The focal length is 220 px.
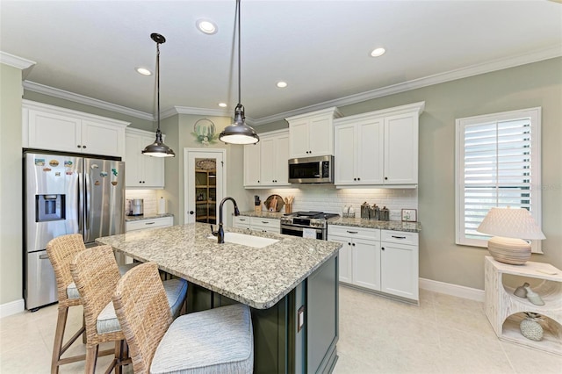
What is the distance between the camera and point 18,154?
2.58 m

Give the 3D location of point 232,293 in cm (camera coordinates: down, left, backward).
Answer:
(50, 23, -103)

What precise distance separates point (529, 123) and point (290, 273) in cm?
323

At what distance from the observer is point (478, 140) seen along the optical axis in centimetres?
275

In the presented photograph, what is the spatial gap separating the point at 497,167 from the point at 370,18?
2.27 metres

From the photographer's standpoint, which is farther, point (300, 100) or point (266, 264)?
point (300, 100)

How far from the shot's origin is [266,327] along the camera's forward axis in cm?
130

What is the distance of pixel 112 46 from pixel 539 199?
4.88m

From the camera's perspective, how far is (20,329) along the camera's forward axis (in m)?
2.25

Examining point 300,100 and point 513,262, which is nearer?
point 513,262

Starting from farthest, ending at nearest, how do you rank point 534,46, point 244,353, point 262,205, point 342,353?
point 262,205 > point 534,46 > point 342,353 > point 244,353

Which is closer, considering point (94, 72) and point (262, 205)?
point (94, 72)

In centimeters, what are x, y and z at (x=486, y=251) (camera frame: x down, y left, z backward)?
(80, -254, -275)

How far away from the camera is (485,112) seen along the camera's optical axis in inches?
108

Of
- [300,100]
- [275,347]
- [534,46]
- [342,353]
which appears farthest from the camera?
[300,100]

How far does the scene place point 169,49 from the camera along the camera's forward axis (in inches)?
94.3

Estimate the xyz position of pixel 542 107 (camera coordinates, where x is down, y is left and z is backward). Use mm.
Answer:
(-876, -2881, -2447)

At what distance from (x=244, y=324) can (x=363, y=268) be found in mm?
2221

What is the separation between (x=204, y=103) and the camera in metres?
3.86

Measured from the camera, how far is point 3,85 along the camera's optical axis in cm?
248

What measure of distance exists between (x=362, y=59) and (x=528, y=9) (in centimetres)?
134

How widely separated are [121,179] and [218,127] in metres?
1.83

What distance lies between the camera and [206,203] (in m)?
4.26
